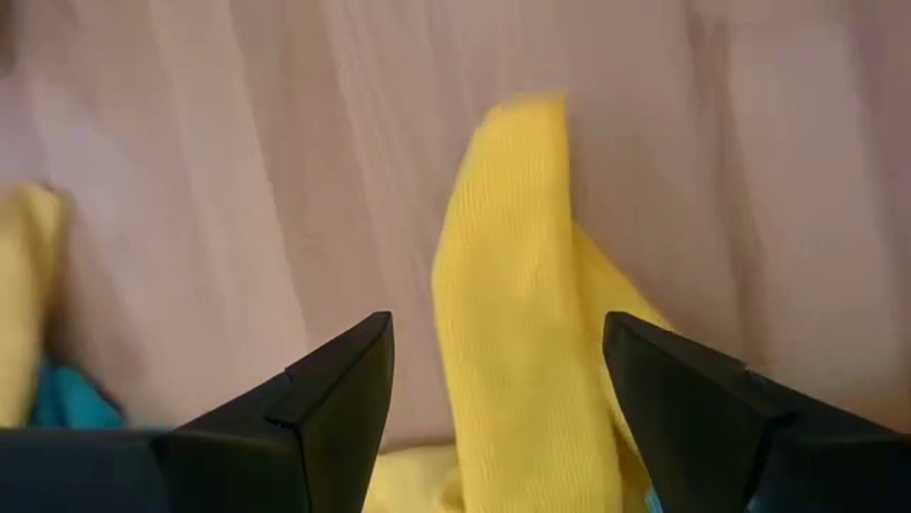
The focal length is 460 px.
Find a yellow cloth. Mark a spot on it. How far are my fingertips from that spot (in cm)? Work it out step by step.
Where the fingertips would meet: at (501, 341), depth: about 11.0 cm
Yellow cloth: at (33, 207), depth: about 25.8 cm
Forward = object depth - fingertip depth = 25.8 - 11.0 = 14.8 cm
Right of the fingertips: about -25.1 cm
Down from the fingertips: about -4.9 cm
Total distance = sqrt(forward^2 + right^2 + down^2) = sqrt(14.8^2 + (-25.1)^2 + (-4.9)^2) = 29.5 cm
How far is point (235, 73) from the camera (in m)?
0.220
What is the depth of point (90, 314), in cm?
26.3
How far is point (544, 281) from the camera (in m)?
0.166
